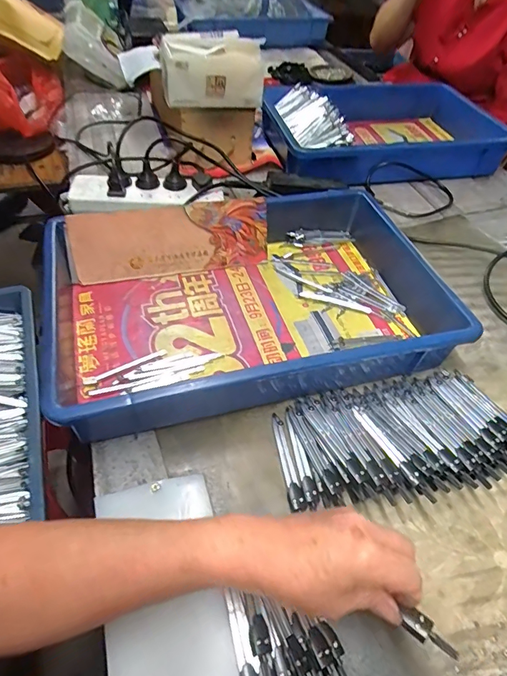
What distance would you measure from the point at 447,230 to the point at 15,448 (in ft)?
2.240

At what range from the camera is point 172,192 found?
2.082 ft

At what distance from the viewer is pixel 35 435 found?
0.539m

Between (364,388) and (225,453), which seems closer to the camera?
(225,453)

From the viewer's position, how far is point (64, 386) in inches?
16.58

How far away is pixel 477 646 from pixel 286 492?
0.179m

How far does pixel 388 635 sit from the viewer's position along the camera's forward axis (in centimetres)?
31.9

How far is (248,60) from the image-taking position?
623 mm

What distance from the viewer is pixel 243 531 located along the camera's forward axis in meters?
0.273

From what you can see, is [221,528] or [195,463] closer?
[221,528]

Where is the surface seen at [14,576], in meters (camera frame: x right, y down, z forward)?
(-0.136, 0.135, 0.242)

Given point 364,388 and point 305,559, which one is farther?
point 364,388

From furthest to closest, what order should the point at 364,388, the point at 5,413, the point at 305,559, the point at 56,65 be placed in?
the point at 56,65
the point at 5,413
the point at 364,388
the point at 305,559

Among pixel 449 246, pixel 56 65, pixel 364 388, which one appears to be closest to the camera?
pixel 364 388

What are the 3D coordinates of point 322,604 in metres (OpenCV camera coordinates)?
(0.042, 0.162, 0.260)

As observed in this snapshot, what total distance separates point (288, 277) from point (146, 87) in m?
0.566

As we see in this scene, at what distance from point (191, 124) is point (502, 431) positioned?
609 mm

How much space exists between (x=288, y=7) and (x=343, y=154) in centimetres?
80.1

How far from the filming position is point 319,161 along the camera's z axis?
67.7 cm

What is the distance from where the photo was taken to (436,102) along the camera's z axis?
2.917ft

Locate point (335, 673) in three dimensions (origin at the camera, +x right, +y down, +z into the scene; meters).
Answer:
(0.056, 0.229, 0.292)

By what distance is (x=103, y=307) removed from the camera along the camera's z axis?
502 millimetres

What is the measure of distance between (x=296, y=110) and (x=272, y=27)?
544mm
